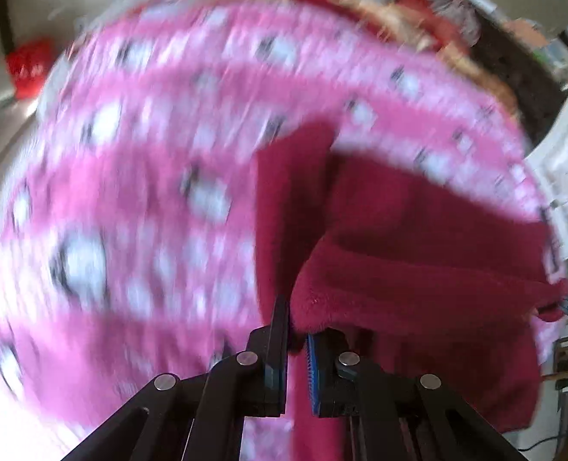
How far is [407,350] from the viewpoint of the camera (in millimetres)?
149

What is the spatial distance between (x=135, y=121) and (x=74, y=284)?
144 millimetres

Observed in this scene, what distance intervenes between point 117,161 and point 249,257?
13.3 centimetres

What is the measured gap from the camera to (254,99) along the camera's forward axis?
251 millimetres

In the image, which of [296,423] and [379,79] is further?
[379,79]

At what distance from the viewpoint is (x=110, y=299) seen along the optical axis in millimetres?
139

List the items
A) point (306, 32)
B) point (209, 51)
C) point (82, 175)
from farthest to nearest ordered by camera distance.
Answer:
point (306, 32), point (209, 51), point (82, 175)

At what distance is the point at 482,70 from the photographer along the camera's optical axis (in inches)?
19.51

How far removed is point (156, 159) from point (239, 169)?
0.070 m

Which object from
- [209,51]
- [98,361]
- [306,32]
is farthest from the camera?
[306,32]

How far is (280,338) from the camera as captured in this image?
86mm

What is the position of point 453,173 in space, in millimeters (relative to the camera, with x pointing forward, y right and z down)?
(302, 230, -81)

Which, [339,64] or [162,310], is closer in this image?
[162,310]

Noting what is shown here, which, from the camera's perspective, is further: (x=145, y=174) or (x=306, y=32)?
(x=306, y=32)

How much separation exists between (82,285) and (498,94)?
928mm

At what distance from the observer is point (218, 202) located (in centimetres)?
19.9

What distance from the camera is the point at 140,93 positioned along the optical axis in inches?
8.02

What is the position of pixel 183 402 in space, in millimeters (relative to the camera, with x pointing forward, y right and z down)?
(61, -30, 49)

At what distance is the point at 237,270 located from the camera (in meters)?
0.184

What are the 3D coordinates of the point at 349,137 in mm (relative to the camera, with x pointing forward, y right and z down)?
(275, 71, -104)

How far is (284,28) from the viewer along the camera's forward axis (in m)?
0.279

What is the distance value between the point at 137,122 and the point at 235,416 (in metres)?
0.230

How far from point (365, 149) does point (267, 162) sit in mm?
147
